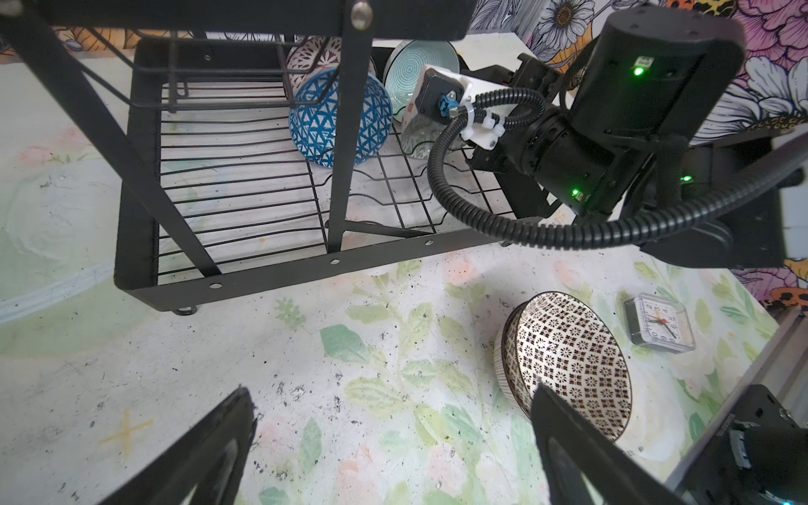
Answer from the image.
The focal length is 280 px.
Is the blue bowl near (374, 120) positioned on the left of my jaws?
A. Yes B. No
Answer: A.
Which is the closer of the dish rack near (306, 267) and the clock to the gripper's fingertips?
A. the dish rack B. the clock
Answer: A.
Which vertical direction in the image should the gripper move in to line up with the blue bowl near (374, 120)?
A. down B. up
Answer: B.
